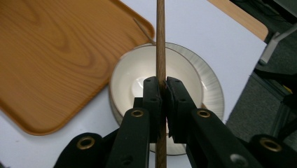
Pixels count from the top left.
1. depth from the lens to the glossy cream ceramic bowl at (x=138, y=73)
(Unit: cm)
Relative to the camera, the glossy cream ceramic bowl at (x=138, y=73) sits at a depth of 22 cm.
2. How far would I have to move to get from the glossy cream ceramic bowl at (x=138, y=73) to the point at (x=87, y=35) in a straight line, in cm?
Measured point to point, the glossy cream ceramic bowl at (x=138, y=73) and the point at (x=87, y=35) are 13 cm apart.
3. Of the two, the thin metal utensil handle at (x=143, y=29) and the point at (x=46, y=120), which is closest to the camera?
Depth-wise, of the thin metal utensil handle at (x=143, y=29) and the point at (x=46, y=120), the nearer is the point at (x=46, y=120).
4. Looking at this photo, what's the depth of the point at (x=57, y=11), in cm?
The camera sees the point at (x=57, y=11) at a depth of 28 cm.
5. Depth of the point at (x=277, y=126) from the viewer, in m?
From where the picture was taken, the point at (x=277, y=126) is about 1.01 m away.
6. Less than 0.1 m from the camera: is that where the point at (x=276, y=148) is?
Yes.
